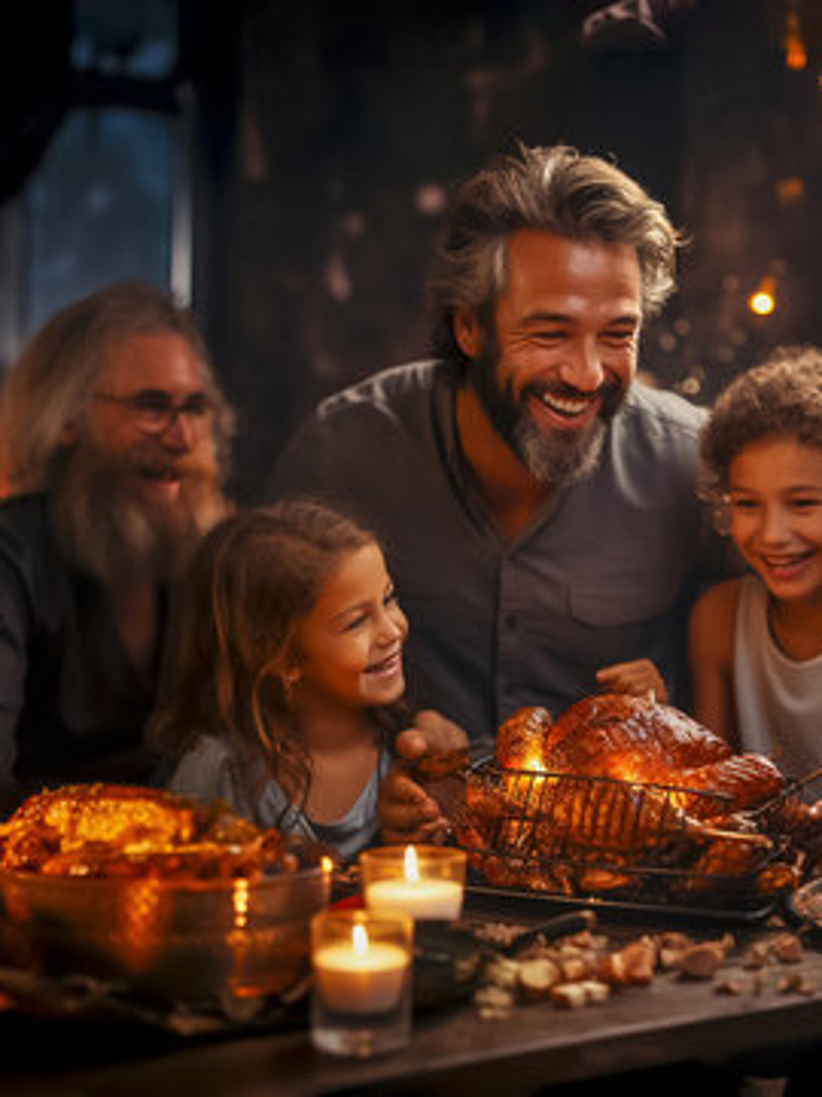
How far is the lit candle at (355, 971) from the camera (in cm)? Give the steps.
Opposite edges: (312, 962), (411, 962)
Actual size ≈ 11.0 cm
Size in pixels = 411 - 312 = 99 px
Focal length ≈ 1740 px
Depth = focal length · actual size / size in pixels = 1740 · 11.0 / 99 = 193.3 cm
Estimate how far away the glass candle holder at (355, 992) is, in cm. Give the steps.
Opposite edges: (361, 909), (361, 1057)
Actual size ≈ 16.4 cm
Size in pixels = 1057 - 909 = 148 px
Depth = focal length · actual size / size in pixels = 1740 · 16.4 / 148 = 192.8 cm
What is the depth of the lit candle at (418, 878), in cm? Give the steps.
Opposite edges: (359, 882), (465, 882)
Actual size ≈ 14.0 cm
Size in pixels = 465 - 359 = 106 px
Depth = focal length · actual size / size in pixels = 1740 · 14.0 / 106 = 229.8 cm
